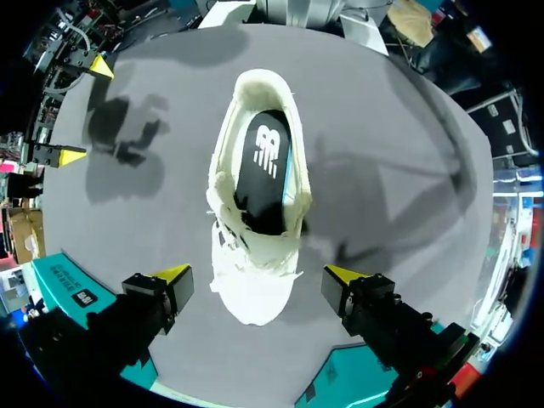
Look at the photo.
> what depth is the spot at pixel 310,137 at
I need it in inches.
Approx. 9.3 in
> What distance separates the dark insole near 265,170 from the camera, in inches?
Approx. 7.8 in
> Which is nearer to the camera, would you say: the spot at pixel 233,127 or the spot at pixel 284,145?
The spot at pixel 233,127
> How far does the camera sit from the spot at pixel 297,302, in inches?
Approx. 9.5 in
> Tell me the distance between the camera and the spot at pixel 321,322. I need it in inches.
Approx. 9.5 in
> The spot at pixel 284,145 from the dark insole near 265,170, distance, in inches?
Approx. 1.4 in
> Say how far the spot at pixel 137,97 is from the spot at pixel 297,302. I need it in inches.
Approx. 18.5 in
